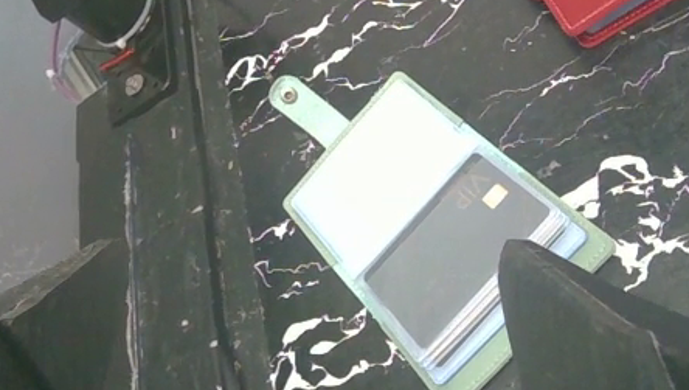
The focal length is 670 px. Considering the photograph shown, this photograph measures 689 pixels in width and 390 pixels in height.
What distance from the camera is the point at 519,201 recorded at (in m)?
0.311

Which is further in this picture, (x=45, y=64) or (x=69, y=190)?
(x=45, y=64)

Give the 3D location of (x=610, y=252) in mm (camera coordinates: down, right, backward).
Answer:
(24, 113, -291)

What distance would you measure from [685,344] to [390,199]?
275 mm

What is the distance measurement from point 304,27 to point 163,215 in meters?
0.163

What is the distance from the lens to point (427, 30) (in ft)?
1.300

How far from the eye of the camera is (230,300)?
1.327 feet

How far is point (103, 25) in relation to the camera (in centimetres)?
53.2

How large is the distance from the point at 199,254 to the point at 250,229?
0.045m

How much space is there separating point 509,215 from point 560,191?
1.08 inches

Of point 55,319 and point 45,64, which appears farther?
point 45,64

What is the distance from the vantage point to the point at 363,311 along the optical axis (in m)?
0.350

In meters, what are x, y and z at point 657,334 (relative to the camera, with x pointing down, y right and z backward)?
(0.017, 0.038, -0.083)

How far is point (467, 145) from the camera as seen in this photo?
0.344 metres

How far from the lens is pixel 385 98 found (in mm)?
373

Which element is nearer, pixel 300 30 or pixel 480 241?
pixel 480 241

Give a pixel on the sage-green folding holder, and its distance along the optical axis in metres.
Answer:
[346, 177], 0.372 metres

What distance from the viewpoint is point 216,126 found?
0.470m
